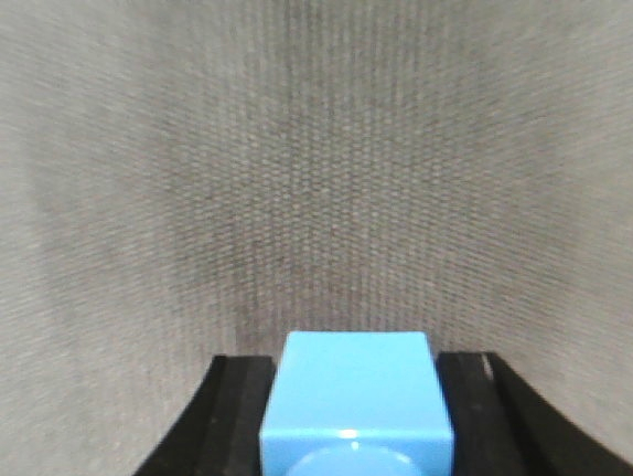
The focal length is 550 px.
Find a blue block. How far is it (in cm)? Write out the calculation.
Location: (356, 433)
Opposite edges: (260, 430), (452, 430)
Size in pixels = 452 - 260 = 192 px
True size ~ 2.8 cm
Depth = focal length * true size / size in pixels = 550 * 2.8 / 192 = 8.0 cm
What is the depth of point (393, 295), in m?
0.141
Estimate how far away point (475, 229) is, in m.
0.137
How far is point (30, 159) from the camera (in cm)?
13.8
